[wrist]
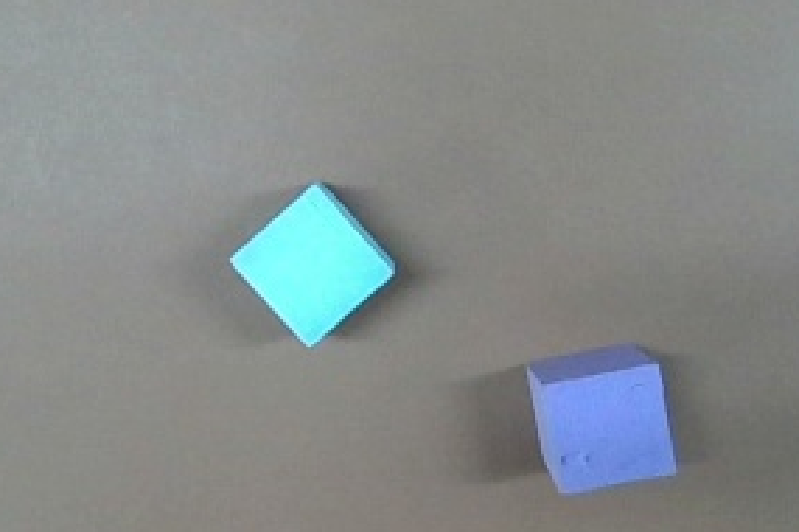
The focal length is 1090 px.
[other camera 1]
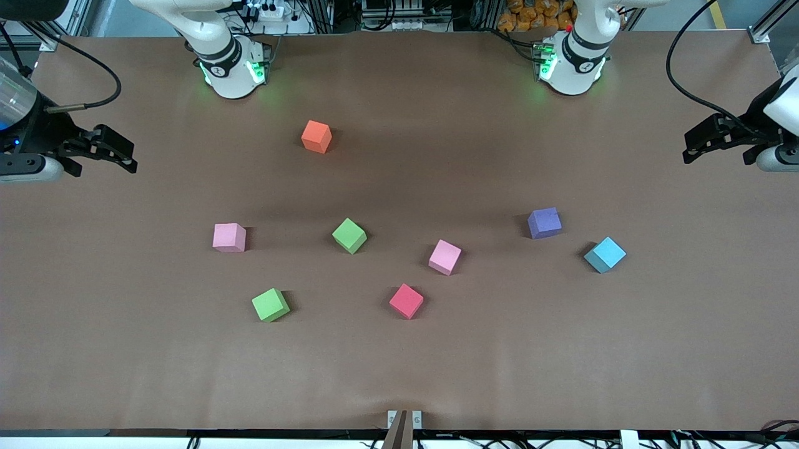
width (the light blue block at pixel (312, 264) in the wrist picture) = 6.4 cm.
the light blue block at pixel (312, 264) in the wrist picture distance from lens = 54.9 cm.
